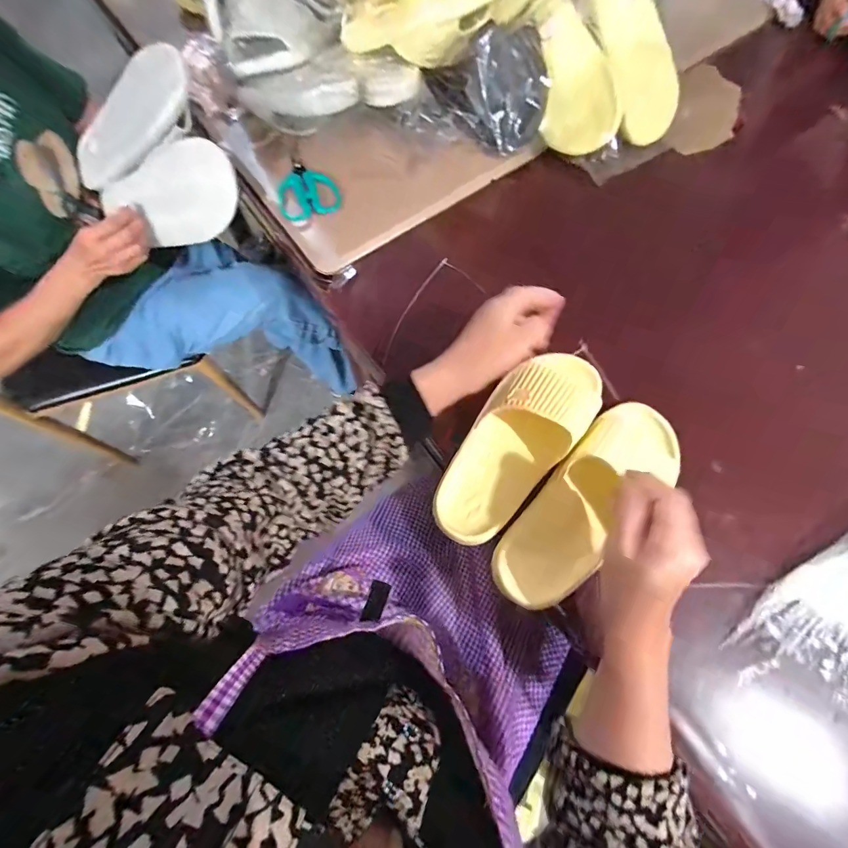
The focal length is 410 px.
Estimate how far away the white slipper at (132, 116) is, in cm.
57.3
